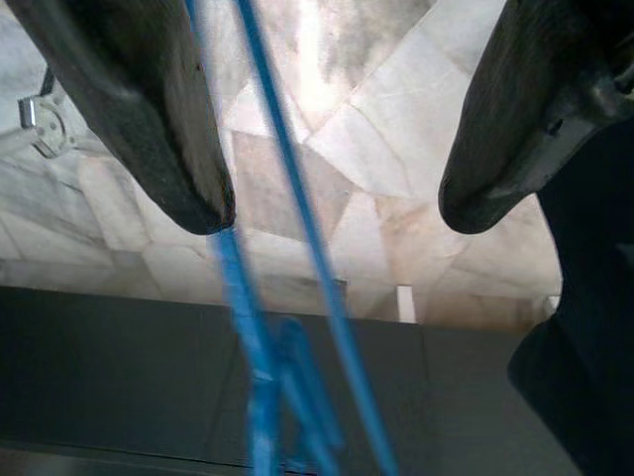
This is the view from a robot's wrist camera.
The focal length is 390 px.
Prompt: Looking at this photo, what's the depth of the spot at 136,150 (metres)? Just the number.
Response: 0.061

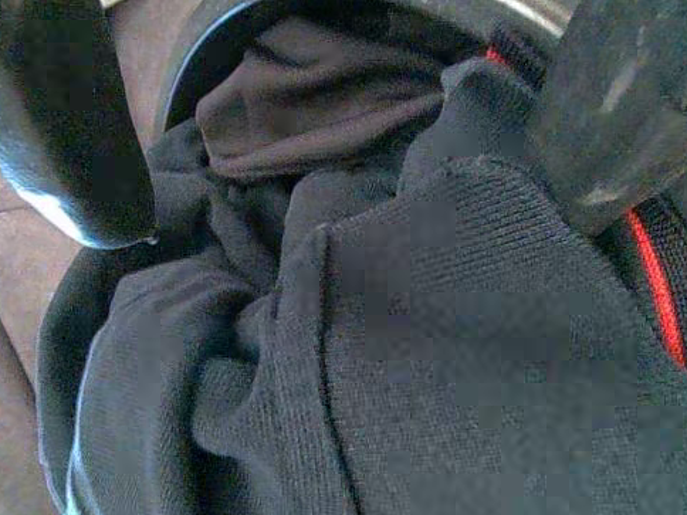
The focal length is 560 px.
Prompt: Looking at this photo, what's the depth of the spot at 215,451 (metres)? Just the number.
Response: 0.093

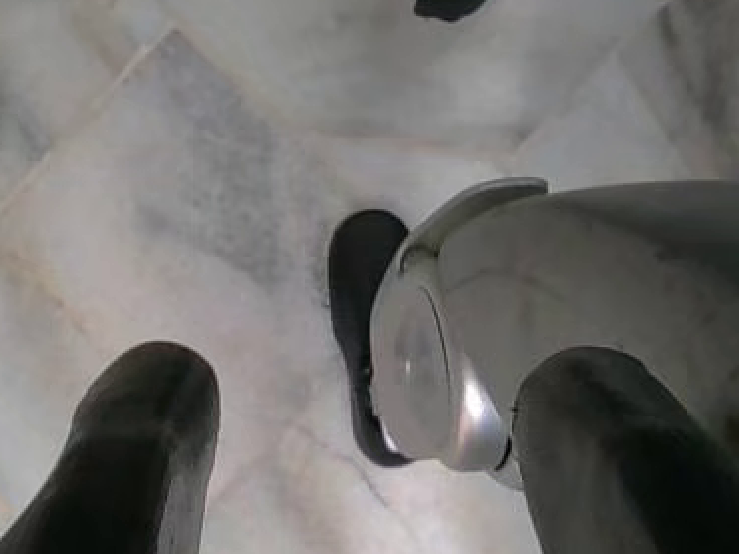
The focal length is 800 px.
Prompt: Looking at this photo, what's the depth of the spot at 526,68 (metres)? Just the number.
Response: 0.593

